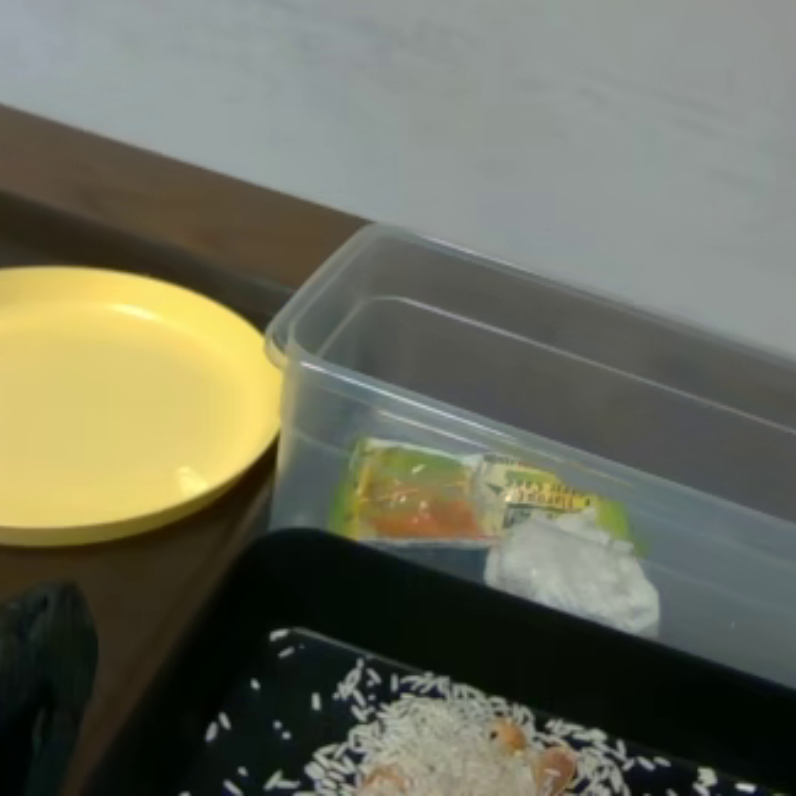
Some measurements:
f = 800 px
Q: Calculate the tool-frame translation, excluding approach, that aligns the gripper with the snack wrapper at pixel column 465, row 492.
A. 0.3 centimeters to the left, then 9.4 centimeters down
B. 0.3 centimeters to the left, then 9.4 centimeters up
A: A
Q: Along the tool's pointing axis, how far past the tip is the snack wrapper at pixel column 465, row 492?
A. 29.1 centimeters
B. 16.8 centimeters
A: B
